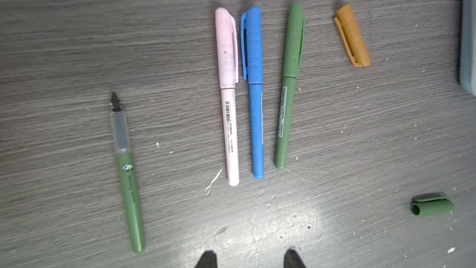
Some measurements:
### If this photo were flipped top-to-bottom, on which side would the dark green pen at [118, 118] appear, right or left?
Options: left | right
left

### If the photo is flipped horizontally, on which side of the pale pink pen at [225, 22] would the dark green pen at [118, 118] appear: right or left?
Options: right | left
right

